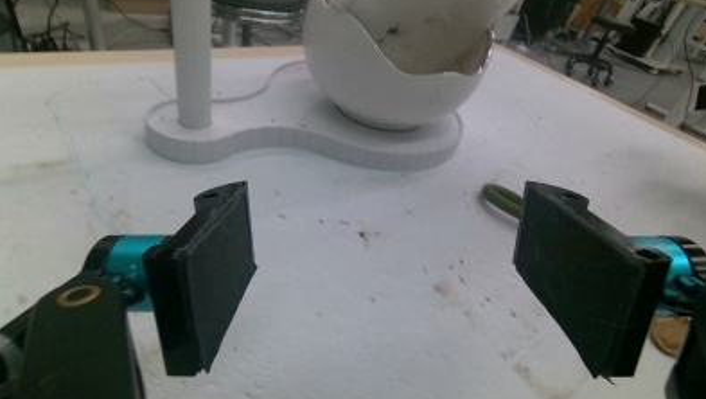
Is the spot at <579, 70> more than 90 inches from where the picture was taken?
yes
1.4 inches: is the spot at <216, 256> farther than that from the camera?
yes
From where this photo was taken, how far away is the spot at <313, 238> in inches? Round it.
8
Estimate the distance from the camera to the spot at <141, 302>. Report lengths in inches. Round it.
3
Camera distance of the spot at <638, 159> in inches? Round it.
16
I'm trying to figure out if the spot at <701, 306> or the spot at <460, 97> is closer to the camera. Which?
spot at <701, 306>
How much distance lies between the spot at <313, 238> and the spot at <141, 302>, point to point in inches? Round it.
5
